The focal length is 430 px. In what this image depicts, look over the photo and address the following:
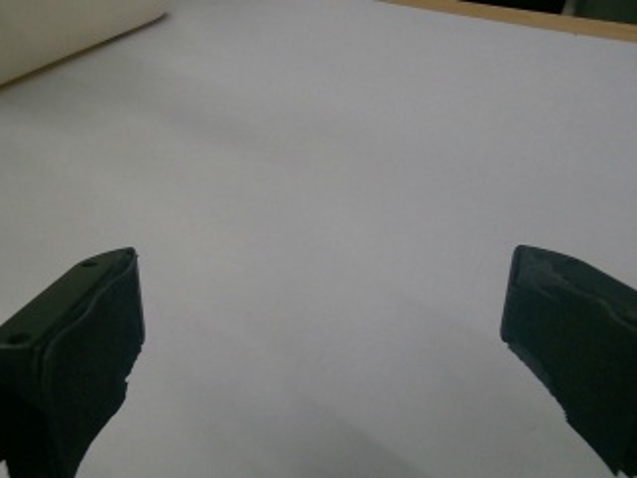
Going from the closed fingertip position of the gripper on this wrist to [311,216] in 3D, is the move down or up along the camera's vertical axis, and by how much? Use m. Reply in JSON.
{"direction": "up", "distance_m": 0.019}

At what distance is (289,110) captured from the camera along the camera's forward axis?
26.9 cm

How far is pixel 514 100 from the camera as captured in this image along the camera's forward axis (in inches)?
10.83

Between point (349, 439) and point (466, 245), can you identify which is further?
point (466, 245)

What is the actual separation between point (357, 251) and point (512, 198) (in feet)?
0.270

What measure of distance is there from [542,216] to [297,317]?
0.122 metres

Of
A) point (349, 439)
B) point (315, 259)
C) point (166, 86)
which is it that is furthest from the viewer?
point (166, 86)

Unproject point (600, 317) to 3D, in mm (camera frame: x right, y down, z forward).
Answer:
(46, 13, 74)

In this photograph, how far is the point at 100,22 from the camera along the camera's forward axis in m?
0.335

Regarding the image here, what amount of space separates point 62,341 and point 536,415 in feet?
0.444

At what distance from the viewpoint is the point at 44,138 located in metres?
0.251

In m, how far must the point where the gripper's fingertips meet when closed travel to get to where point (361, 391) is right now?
0.052

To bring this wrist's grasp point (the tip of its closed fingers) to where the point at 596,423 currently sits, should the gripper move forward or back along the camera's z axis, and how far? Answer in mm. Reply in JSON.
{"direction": "back", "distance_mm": 37}

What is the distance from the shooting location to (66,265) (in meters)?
0.179

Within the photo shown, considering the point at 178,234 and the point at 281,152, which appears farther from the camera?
the point at 281,152

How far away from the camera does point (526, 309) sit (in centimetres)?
9.2

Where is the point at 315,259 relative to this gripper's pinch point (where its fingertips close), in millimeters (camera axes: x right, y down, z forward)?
(-2, 0, 69)

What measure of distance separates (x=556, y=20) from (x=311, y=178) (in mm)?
296

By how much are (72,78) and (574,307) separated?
35.0 cm

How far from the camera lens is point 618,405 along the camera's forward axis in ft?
0.234

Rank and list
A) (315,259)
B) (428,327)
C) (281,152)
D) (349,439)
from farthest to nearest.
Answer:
(281,152) → (315,259) → (428,327) → (349,439)

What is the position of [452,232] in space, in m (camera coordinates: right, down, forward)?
(0.058, -0.003, 0.194)

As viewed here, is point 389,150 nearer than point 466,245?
No

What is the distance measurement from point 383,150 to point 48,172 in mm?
185

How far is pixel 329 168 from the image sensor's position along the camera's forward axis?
0.227m

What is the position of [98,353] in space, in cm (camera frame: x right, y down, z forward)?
(-3.8, 2.0, 7.2)

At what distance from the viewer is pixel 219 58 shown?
0.325 m
